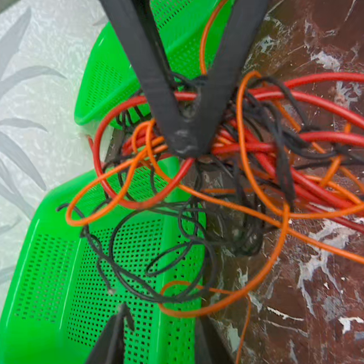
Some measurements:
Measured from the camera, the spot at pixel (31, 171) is 54 cm away.
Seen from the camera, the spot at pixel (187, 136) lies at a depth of 11 cm.
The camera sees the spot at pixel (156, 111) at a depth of 11 cm.
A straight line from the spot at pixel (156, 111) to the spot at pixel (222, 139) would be 3 cm long.
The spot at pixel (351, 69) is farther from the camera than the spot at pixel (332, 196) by 20 cm.
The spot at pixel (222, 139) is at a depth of 11 cm.
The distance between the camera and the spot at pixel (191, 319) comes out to 28 cm.
